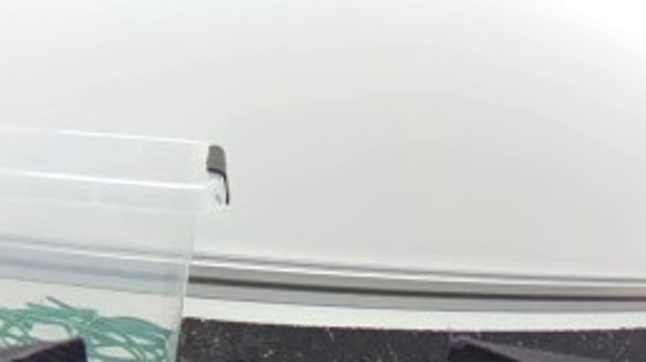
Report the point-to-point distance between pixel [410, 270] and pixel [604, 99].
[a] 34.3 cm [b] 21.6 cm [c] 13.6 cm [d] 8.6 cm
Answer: [a] 34.3 cm
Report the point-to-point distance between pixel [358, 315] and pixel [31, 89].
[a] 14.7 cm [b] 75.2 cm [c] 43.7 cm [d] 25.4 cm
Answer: [c] 43.7 cm
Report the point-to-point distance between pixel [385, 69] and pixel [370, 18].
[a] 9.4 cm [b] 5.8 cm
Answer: [b] 5.8 cm
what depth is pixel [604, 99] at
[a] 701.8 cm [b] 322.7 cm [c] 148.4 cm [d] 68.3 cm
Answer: [d] 68.3 cm
